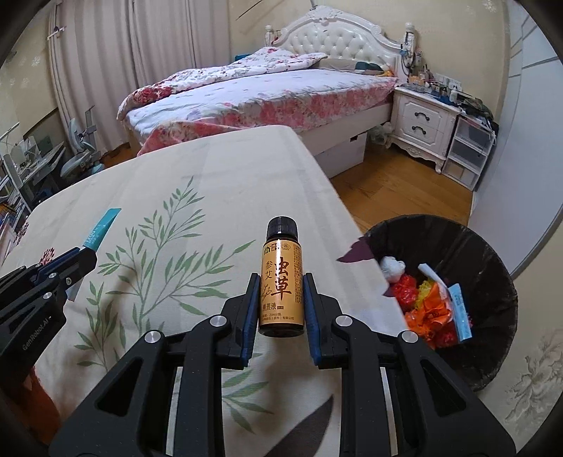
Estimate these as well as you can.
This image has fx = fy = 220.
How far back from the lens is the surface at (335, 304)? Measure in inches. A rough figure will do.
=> 4 inches.
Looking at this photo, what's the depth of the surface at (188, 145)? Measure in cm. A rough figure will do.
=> 36 centimetres.
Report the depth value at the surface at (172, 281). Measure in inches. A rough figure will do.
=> 6 inches.
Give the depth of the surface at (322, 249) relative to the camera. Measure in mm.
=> 177 millimetres.
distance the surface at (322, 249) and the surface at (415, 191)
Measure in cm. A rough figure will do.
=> 137 centimetres.
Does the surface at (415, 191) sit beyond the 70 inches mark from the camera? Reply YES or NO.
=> NO.
